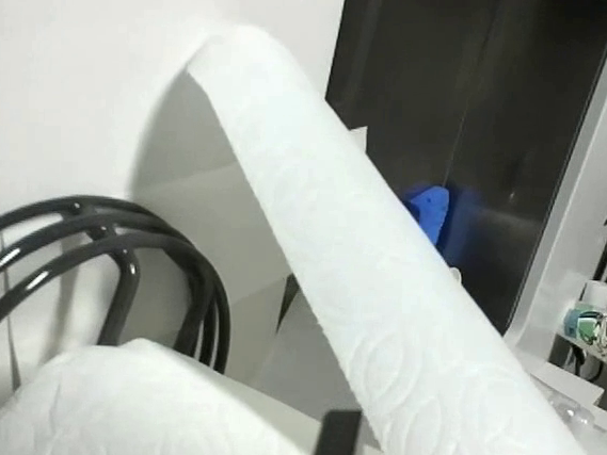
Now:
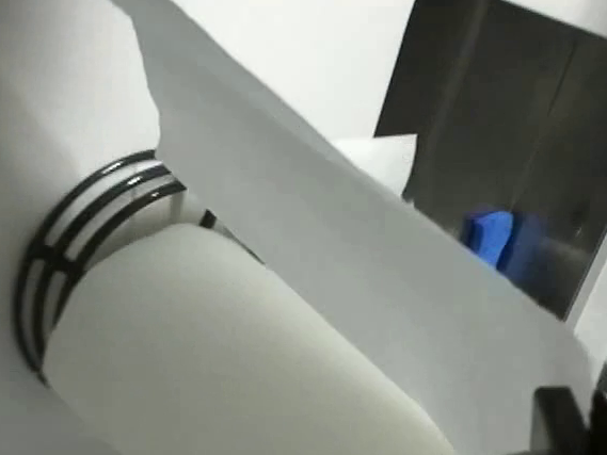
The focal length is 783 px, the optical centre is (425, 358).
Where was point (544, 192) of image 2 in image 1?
[482, 161]
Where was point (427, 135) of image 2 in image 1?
[374, 125]
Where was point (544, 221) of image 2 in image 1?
[478, 190]
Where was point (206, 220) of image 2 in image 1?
[115, 292]
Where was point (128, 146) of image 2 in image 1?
out of view
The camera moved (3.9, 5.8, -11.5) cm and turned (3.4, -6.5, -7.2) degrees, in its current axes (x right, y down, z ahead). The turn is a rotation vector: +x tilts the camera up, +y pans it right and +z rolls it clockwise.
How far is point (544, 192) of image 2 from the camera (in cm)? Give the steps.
Same point in image 1: (482, 161)
Lens distortion: small
Corrected for the turn = (482, 161) rotated by (-3.4, 6.5, 7.2) degrees = (593, 221)
Disparity in x = 593 − 544 = 49 px
Pixels from centre = 593 − 425 = 168 px
Depth = (focal length × move right − pixels from centre × move ahead) ÷ disparity = (783 × 3.9 − 168 × (-11.5)) ÷ 49 = (3053.7 − (-1932)) ÷ 49 = 4985.7 ÷ 49 = 101.7 cm
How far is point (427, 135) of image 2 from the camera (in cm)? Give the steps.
Same point in image 1: (374, 125)
Lens distortion: small
Corrected for the turn = (374, 125) rotated by (-3.4, 6.5, 7.2) degrees = (489, 176)
Disparity in x = 489 − 427 = 62 px
Pixels from centre = 489 − 425 = 64 px
Depth = (focal length × move right − pixels from centre × move ahead) ÷ disparity = (783 × 3.9 − 64 × (-11.5)) ÷ 62 = (3053.7 − (-736)) ÷ 62 = 3789.7 ÷ 62 = 61.1 cm
